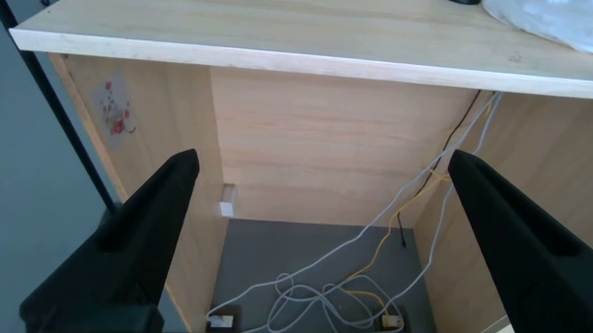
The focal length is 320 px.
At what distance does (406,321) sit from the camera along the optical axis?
1.094 meters

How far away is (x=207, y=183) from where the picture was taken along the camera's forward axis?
0.916 metres

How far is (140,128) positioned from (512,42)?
492mm

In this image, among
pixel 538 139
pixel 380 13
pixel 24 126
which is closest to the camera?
pixel 380 13

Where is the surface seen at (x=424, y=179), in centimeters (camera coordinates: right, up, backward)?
(43.7, -4.7, -111.3)

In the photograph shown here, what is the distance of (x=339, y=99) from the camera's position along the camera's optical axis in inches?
35.90

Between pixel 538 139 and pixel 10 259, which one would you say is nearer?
pixel 538 139

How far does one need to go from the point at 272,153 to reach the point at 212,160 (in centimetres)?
19.2

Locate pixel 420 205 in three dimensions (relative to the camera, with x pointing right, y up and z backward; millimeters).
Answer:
(460, -146, -1207)

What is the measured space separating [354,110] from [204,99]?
40.7cm

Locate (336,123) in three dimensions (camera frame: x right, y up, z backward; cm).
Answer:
(11.9, 12.3, -96.8)

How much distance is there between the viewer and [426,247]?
118.2 centimetres

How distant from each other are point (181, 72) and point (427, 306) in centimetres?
106.9

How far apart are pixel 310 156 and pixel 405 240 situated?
1.793 ft

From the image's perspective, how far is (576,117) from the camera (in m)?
0.636

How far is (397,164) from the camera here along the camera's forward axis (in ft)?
3.519

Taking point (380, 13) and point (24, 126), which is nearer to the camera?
point (380, 13)

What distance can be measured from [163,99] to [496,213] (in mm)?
573

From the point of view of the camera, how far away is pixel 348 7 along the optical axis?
36.6cm

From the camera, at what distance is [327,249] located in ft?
4.070

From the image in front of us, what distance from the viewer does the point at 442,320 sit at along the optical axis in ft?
3.455

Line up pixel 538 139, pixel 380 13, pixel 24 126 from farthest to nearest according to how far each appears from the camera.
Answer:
pixel 24 126
pixel 538 139
pixel 380 13
